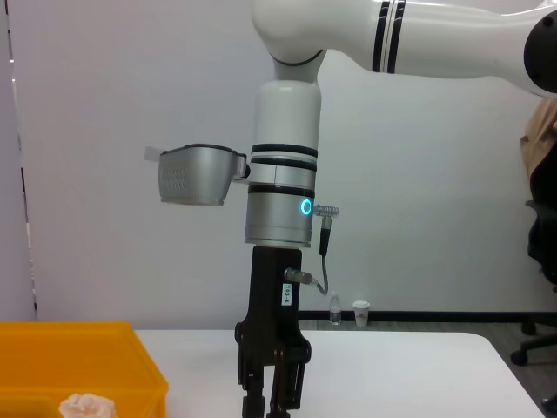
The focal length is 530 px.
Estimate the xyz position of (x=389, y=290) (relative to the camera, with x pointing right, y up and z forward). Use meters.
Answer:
(0.587, -0.397, 2.658)

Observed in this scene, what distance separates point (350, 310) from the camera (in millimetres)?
2935

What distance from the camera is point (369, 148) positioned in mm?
2373

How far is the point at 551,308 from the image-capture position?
2621 millimetres

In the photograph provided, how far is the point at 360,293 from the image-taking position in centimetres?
269.0

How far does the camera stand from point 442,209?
2.473m

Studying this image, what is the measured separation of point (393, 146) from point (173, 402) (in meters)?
1.972

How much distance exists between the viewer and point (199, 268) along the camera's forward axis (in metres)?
0.807

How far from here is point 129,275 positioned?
2.667 feet

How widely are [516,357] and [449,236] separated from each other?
1.957 ft

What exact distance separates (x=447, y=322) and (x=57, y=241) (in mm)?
2340

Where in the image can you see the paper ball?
(88, 406)

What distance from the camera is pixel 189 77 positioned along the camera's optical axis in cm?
75.8

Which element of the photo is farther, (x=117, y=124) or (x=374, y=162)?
(x=374, y=162)

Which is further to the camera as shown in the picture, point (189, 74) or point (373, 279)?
point (373, 279)

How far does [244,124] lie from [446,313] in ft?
7.089

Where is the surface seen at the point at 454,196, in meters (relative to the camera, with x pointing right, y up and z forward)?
(0.839, 0.068, 2.449)

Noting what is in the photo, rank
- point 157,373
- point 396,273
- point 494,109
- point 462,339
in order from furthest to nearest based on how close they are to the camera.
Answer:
1. point 396,273
2. point 494,109
3. point 462,339
4. point 157,373
